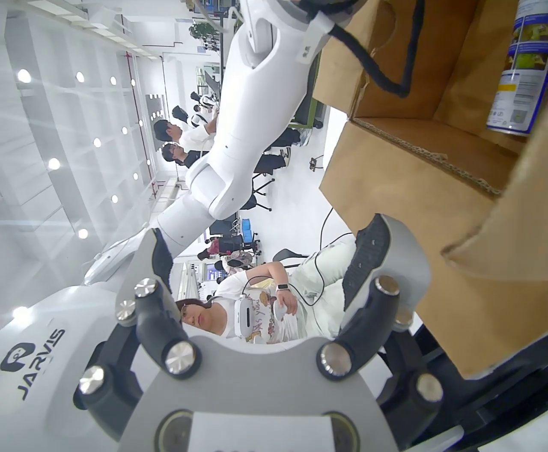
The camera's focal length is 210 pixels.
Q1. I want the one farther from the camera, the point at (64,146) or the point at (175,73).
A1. the point at (175,73)

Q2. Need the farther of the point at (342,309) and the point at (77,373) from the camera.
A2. the point at (342,309)

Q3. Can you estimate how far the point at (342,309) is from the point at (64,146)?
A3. about 5.51 meters

